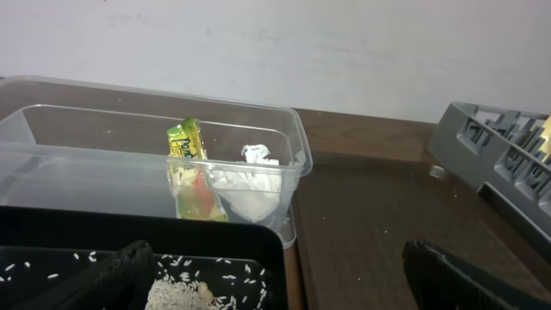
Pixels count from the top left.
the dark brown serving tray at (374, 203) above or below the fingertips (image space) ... above
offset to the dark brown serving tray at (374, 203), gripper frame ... right 5.2 inches, down 6.1 inches, forward 9.6 inches
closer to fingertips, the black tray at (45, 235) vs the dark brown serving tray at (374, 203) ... black tray
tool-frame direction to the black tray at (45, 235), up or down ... down
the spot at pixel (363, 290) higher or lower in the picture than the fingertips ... lower
